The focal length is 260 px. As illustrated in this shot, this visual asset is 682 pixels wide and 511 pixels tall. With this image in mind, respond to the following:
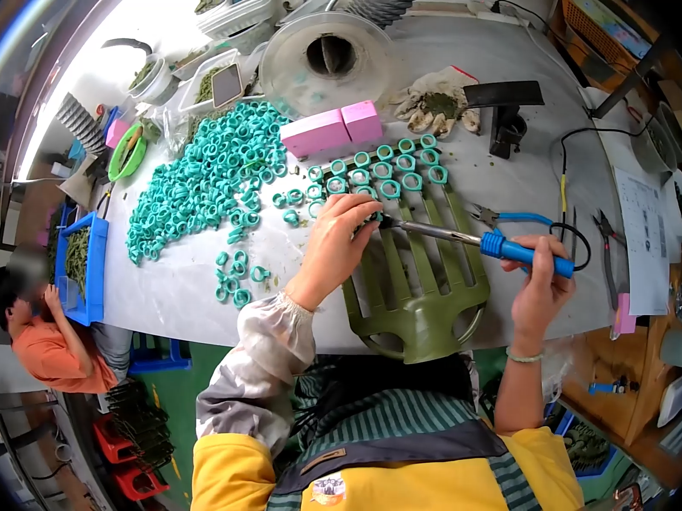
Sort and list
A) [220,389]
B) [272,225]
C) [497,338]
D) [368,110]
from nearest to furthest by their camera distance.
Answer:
[220,389] < [497,338] < [368,110] < [272,225]

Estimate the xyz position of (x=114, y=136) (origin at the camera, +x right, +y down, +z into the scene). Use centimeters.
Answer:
(-85.7, -46.8, 63.7)

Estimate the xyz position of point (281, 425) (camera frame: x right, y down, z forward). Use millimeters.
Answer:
(-78, 222, 285)

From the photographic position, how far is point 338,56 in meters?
0.487

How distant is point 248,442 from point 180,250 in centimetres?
45.3

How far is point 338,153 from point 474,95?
0.875 ft

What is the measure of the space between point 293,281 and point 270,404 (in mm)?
177

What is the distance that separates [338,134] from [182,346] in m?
1.514

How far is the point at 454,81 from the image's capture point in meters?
0.394

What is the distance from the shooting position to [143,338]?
132.0cm

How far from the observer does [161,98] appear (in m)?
0.623

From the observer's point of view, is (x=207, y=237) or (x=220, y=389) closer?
(x=220, y=389)

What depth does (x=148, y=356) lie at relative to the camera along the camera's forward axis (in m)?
1.335

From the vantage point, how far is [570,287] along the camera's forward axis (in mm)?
196

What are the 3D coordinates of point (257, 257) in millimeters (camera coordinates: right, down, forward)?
(-150, 3, 456)

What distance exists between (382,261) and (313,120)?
258 mm

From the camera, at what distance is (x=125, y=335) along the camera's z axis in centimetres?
79.0

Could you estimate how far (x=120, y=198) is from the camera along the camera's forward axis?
642 millimetres

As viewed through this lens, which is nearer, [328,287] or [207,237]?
[328,287]

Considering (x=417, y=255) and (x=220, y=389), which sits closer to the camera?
(x=220, y=389)

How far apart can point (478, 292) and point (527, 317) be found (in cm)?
9.5

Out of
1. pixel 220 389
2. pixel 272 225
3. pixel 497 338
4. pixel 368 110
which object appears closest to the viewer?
pixel 220 389

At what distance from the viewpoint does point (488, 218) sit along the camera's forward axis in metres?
0.360
